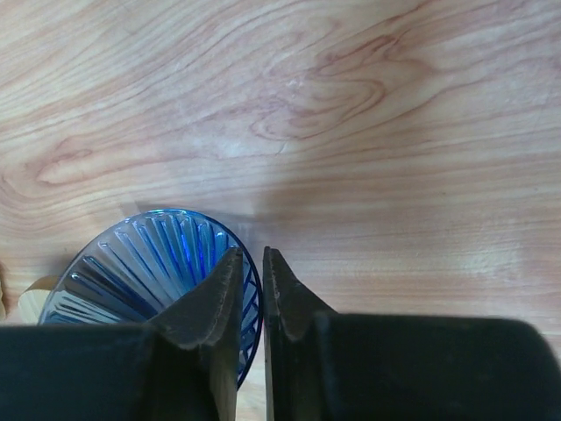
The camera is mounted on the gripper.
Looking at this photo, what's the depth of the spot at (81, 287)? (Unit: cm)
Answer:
It's about 16.8 cm away.
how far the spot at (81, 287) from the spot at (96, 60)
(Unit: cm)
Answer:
Straight line: 10.0 cm.
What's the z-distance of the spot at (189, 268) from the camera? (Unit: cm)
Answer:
It's about 16.4 cm away.
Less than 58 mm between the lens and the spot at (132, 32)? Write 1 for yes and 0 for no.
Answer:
0
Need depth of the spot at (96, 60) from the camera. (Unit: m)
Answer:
Close to 0.134 m.
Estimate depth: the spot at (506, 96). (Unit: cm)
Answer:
I'd say 10.6 cm.
